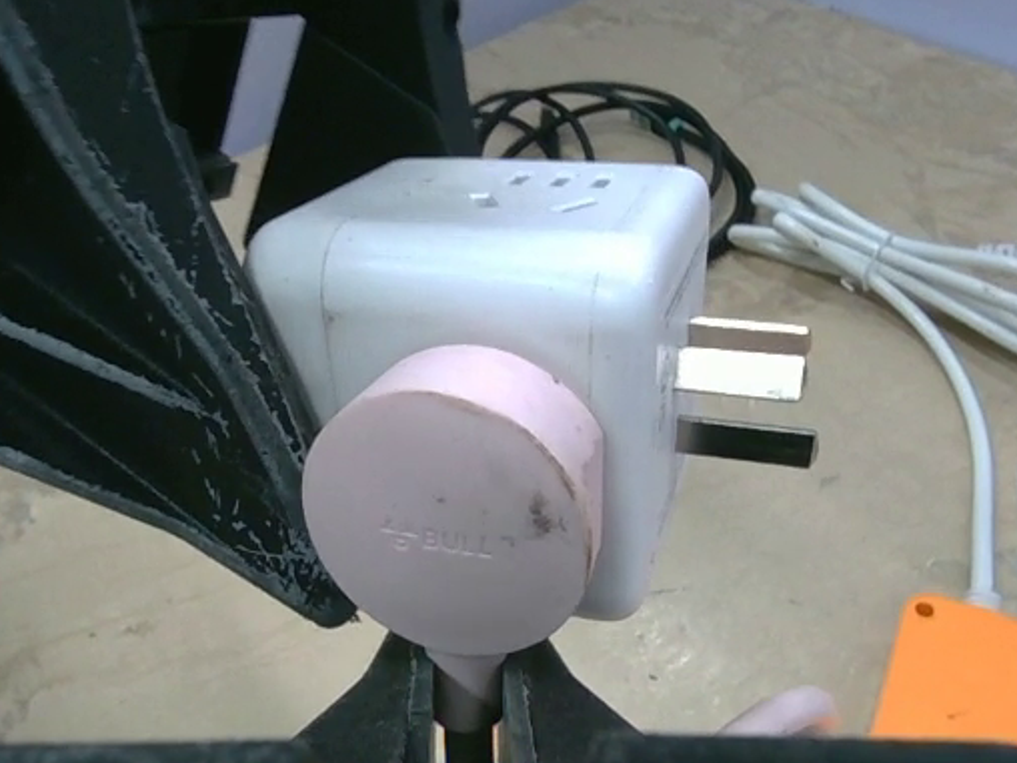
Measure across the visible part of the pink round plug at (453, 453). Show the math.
Real span ≈ 3.7 cm
Edge pixels: (448, 651), (456, 347)
Span in the image = √((456 - 448)² + (651 - 347)²) = 304 px
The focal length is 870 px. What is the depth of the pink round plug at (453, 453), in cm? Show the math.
Depth = focal length × real span / span in the image = 870 × 3.7 / 304 = 10.6 cm
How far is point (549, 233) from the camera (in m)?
0.105
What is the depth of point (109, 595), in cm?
39.4
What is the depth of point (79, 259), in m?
0.112
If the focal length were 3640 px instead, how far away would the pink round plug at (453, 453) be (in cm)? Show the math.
Depth = focal length × real span / span in the image = 3640 × 3.7 / 304 = 44.3 cm
